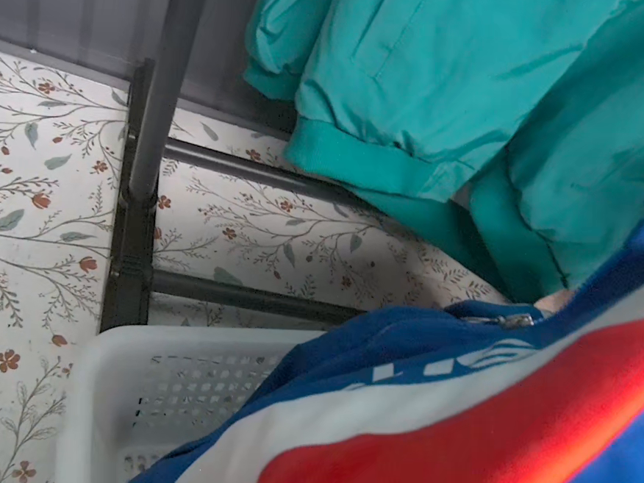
Q: please estimate depth for the spot at pixel [508, 184]
Answer in cm. A rough figure will do. Return JSON.
A: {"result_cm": 43}
Q: The spot at pixel [56, 359] is less than 10 cm from camera, true? Return JSON.
A: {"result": false}
Q: Who is nearer to the camera, the spot at pixel [220, 114] or the spot at pixel [632, 375]? Return JSON.
A: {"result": "spot at pixel [632, 375]"}
Q: How far apart, point to point, are the spot at pixel [367, 2] and the spot at pixel [56, 359]? Answer in cm. A rough figure will do. Return JSON.
A: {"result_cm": 32}
Q: Depth of the spot at pixel [367, 2] from the viewer? Answer in cm. A rough figure will do. Return JSON.
A: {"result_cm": 34}
Q: need distance the spot at pixel [103, 87] to the spot at pixel [508, 184]
Answer in cm. A rough figure will do. Return JSON.
A: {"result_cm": 42}
Q: Give the depth of the spot at pixel [250, 35] relative to the camera. Answer in cm. A rough figure will do. Return JSON.
A: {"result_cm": 41}
